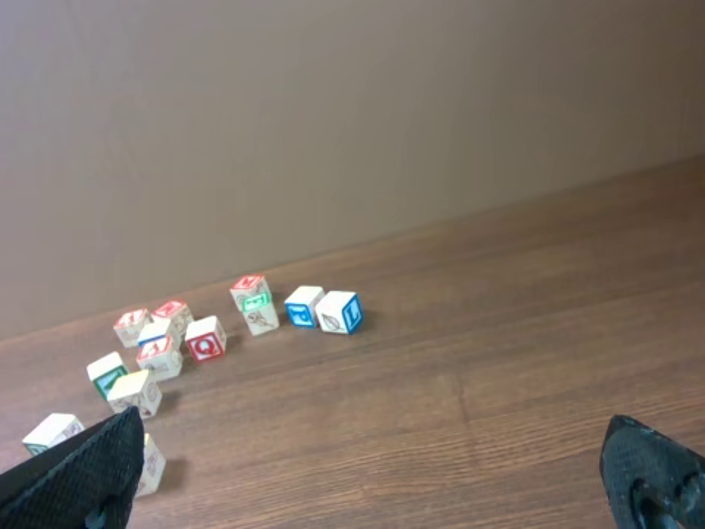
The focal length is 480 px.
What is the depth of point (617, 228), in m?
0.507
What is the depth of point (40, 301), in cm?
63.6
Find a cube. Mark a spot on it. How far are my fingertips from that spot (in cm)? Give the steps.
Where the fingertips would meet: at (372, 438), depth ≈ 9.5 cm
Cube: at (340, 310), depth ≈ 44.5 cm
Ahead = object depth - fingertip depth = 44.5 - 9.5 = 35.0 cm
Right of the fingertips ≈ -3.1 cm
Down from the fingertips ≈ 1.0 cm
Straight-line distance = √(ahead² + right² + down²) = √(35.0² + (-3.1)² + 1.0²) = 35.2 cm
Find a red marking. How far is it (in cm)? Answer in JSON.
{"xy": [166, 310], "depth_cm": 52.5}
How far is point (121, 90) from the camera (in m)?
0.528
